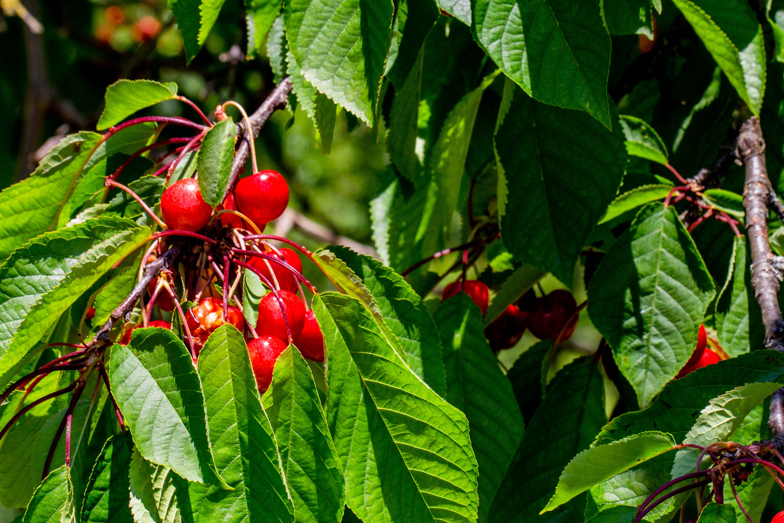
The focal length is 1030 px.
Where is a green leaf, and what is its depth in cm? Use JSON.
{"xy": [253, 482], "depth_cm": 35.5}
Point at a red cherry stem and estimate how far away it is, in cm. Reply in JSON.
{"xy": [656, 504], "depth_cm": 37.2}
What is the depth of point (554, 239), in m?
0.513
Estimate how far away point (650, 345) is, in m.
0.500
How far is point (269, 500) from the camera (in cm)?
35.4
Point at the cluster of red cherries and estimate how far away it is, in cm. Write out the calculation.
Location: (268, 266)
Opposite edges: (194, 178), (268, 386)
Size in pixels = √((268 - 194)² + (386 - 178)²) = 221 px
True size ≈ 8.9 cm
Depth = focal length × true size / size in pixels = 1030 × 8.9 / 221 = 41.5 cm
